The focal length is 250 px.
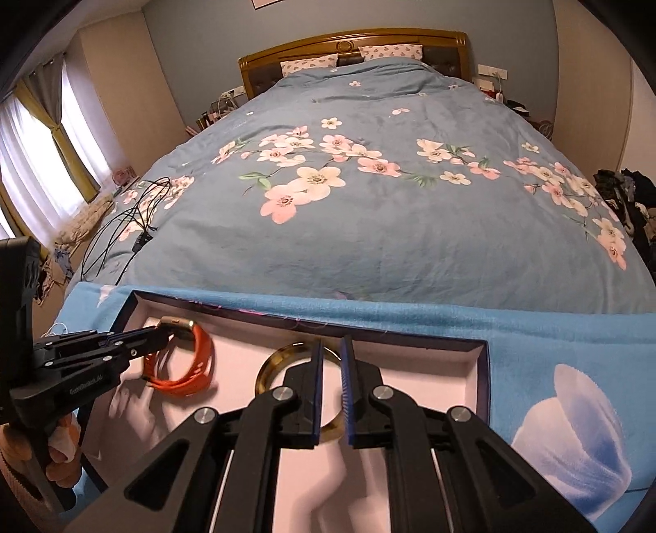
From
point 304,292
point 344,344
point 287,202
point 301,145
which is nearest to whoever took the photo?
point 344,344

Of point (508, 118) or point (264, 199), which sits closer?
point (264, 199)

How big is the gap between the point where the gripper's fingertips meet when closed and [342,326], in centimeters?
1.8

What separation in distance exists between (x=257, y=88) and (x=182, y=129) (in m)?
1.101

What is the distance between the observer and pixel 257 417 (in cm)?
6.4

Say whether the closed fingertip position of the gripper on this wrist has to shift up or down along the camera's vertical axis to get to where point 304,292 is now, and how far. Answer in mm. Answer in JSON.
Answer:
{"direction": "up", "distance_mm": 26}

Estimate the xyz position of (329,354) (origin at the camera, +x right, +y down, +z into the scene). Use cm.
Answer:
(-0.1, 4.4, 15.4)

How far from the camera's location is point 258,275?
34.9 centimetres

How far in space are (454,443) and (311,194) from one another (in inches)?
14.81

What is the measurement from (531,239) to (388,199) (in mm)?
230

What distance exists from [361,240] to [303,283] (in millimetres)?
96

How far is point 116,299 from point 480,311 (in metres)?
0.391

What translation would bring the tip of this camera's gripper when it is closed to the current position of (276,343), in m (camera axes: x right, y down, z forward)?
(-0.037, 0.004, 0.035)

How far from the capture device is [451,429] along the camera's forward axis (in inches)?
2.27

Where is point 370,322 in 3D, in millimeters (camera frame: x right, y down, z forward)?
(27, 25, 164)

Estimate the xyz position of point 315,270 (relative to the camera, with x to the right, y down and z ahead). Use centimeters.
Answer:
(-1.9, -1.8, 32.9)

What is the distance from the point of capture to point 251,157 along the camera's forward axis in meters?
0.474

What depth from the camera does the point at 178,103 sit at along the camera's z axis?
1808 mm

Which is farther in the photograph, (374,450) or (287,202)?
(287,202)

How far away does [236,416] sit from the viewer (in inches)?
2.74

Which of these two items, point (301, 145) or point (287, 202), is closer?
point (287, 202)

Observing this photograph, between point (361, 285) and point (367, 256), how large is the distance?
1.44 inches

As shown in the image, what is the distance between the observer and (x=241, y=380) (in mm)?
157

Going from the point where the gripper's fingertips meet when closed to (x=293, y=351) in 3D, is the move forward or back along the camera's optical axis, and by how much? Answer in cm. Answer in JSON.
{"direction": "forward", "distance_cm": 2.8}

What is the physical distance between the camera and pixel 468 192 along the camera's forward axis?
0.360 m

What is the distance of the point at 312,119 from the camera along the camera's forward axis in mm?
639

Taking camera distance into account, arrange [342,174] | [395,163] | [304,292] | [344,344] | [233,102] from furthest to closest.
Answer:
1. [233,102]
2. [395,163]
3. [342,174]
4. [304,292]
5. [344,344]
